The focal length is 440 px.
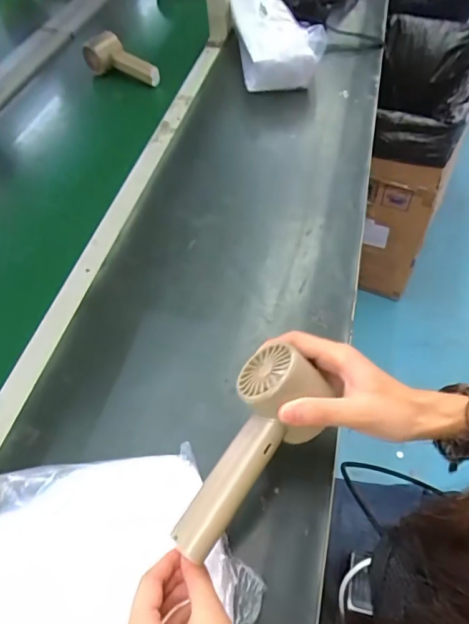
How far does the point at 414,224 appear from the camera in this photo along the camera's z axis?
3.824ft

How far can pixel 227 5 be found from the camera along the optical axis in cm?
77.1

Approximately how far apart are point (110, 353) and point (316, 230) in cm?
29.9

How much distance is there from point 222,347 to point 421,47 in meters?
1.173

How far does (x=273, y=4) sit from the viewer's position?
0.746 m

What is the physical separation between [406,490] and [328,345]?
1.012 ft

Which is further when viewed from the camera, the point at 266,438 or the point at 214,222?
the point at 214,222

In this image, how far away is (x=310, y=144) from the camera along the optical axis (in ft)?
2.246

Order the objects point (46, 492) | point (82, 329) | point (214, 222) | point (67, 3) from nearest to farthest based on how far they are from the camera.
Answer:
point (46, 492)
point (82, 329)
point (214, 222)
point (67, 3)

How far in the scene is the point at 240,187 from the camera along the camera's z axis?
24.53 inches

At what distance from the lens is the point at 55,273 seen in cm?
91.0

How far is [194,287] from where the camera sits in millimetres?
518

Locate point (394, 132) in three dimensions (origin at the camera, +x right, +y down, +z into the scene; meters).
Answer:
(0.348, -0.392, 0.966)

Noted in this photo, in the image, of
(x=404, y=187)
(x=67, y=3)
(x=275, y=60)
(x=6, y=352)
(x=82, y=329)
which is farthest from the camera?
(x=67, y=3)

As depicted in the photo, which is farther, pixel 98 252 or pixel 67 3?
pixel 67 3

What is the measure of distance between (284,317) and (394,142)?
2.264 ft

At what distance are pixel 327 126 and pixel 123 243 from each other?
1.286ft

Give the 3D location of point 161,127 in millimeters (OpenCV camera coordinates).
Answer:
(-115, -291, 699)

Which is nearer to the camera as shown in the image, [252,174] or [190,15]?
[252,174]

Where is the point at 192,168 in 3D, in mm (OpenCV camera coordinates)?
(-61, -208, 641)

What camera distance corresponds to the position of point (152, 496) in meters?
0.388

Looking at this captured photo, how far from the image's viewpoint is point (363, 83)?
0.776 m

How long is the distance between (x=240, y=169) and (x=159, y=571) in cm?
51.5
